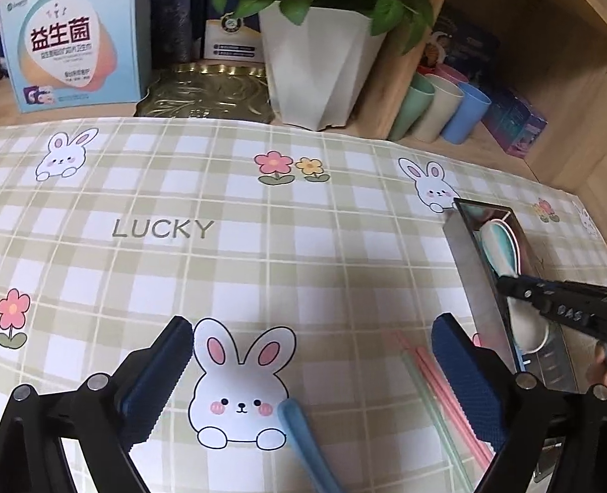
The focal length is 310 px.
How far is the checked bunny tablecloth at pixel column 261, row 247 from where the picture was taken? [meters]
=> approx. 0.262 meters
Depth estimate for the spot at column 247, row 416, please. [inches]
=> approx. 7.1 inches
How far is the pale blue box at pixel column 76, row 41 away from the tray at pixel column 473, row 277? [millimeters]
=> approx. 594 millimeters
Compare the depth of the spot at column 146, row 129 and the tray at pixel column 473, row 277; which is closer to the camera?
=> the tray at pixel column 473, row 277
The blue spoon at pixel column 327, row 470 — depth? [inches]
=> approx. 6.5 inches
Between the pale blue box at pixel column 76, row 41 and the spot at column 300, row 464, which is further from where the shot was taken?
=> the pale blue box at pixel column 76, row 41
